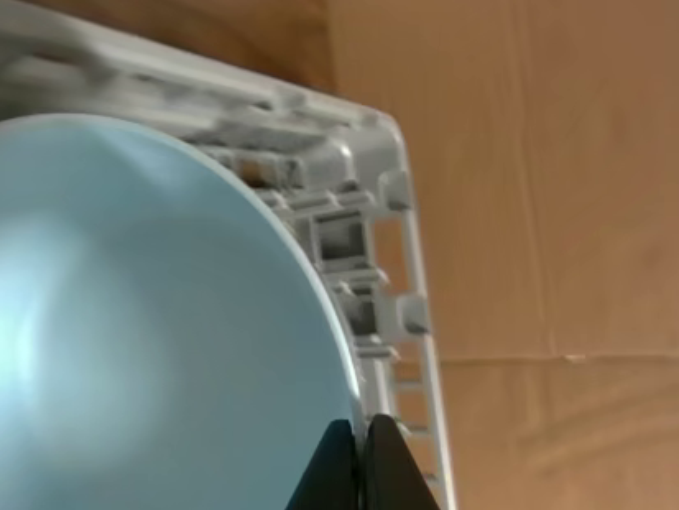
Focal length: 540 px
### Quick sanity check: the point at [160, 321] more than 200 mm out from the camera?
no

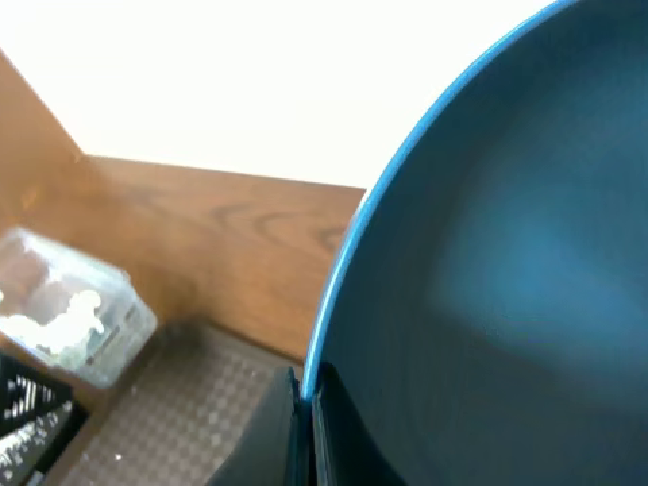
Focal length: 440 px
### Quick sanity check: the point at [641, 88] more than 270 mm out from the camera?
no

